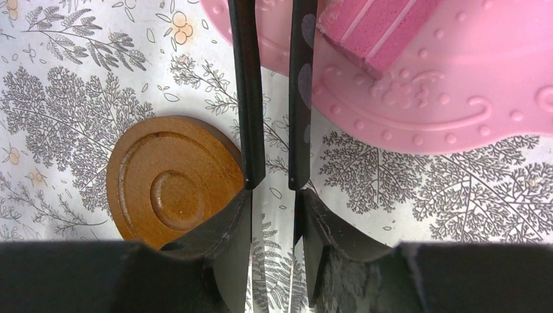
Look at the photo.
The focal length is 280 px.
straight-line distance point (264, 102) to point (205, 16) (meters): 0.06
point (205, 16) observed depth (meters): 0.16
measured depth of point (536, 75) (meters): 0.11
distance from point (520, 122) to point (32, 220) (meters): 0.34
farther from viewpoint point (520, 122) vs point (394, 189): point (394, 189)
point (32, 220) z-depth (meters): 0.24
